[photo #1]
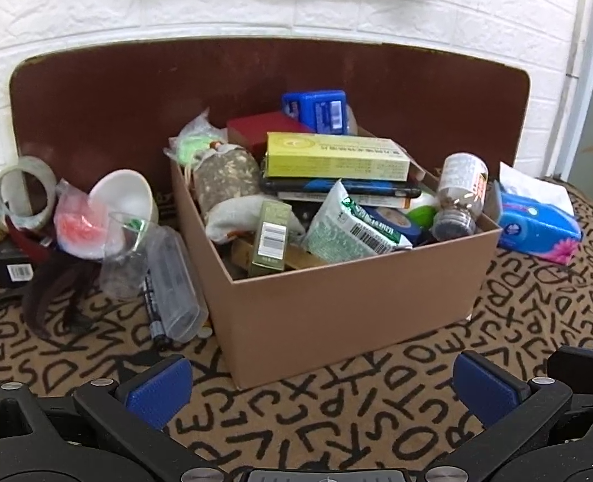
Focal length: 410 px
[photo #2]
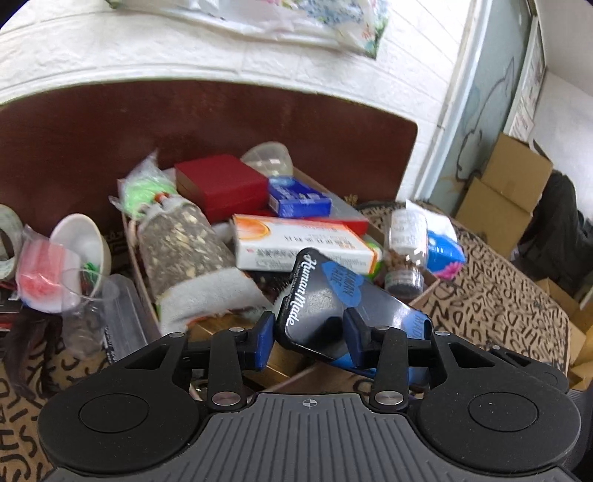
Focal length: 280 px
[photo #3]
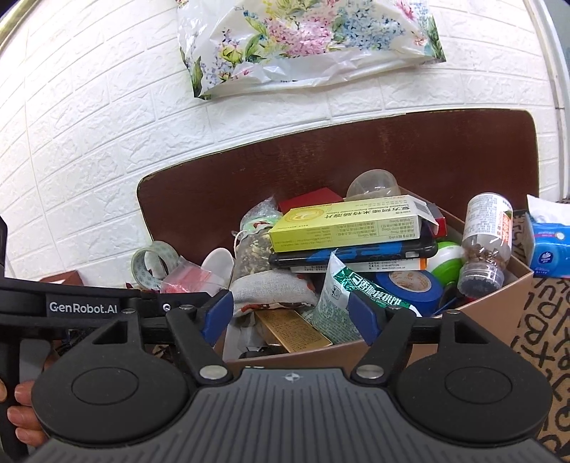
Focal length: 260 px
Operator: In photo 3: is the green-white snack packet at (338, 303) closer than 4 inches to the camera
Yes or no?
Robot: No.
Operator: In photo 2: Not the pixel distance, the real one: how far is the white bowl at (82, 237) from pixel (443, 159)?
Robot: Close to 39.7 inches.
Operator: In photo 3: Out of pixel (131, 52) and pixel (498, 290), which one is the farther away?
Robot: Pixel (131, 52), I'd say.
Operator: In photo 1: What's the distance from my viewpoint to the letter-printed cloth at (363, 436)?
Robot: Somewhere near 11.8 inches.
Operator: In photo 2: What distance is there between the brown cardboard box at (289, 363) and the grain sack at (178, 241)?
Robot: My estimate is 4.5 inches.
